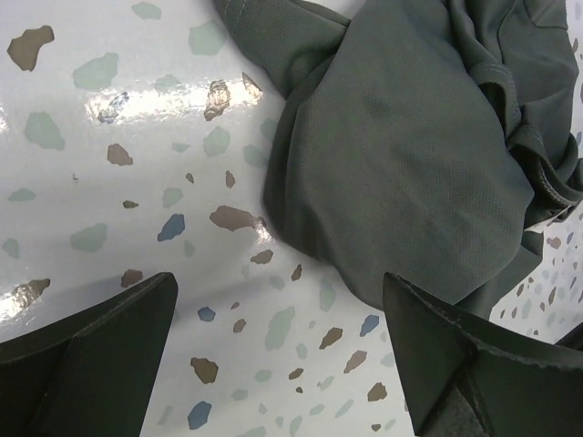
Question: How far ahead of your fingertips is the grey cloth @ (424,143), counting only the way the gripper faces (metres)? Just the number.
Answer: 0.068

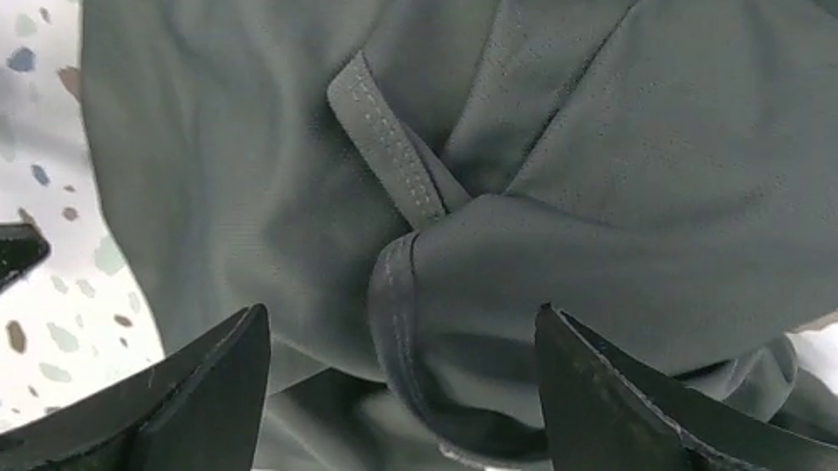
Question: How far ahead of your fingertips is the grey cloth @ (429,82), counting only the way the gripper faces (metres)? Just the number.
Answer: 0.053

